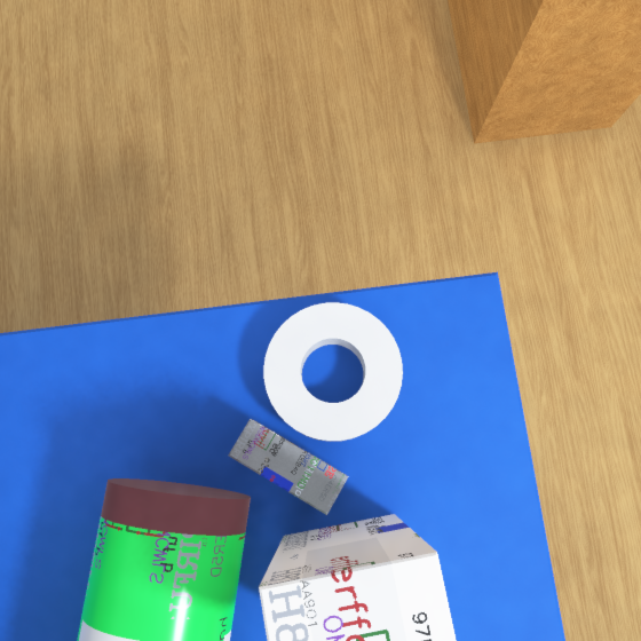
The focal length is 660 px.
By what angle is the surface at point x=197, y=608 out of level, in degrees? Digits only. 38
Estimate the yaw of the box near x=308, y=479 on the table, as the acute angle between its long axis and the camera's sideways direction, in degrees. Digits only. 30
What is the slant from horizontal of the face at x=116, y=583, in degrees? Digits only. 24
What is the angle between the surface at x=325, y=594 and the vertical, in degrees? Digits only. 90
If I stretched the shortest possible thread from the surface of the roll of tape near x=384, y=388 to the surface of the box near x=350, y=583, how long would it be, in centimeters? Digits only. 4
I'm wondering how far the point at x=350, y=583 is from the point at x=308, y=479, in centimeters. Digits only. 10
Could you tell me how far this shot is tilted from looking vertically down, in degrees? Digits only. 11
